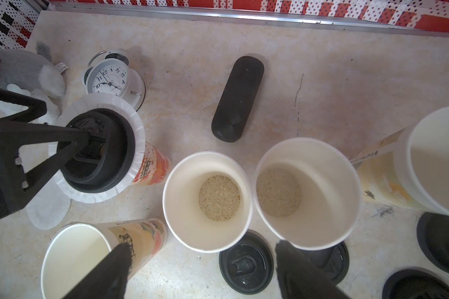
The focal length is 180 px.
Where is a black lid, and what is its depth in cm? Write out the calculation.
Location: (109, 154)
Opposite edges: (93, 193), (104, 108)
Size in the image = √((104 - 93)² + (193 - 108)²) = 86 px
Actual size ≈ 8.9 cm
Depth = focal length × actual size / size in the image = 180 × 8.9 / 86 = 18.6 cm
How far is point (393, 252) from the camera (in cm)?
27.3
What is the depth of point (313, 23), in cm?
37.4
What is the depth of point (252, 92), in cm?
33.1
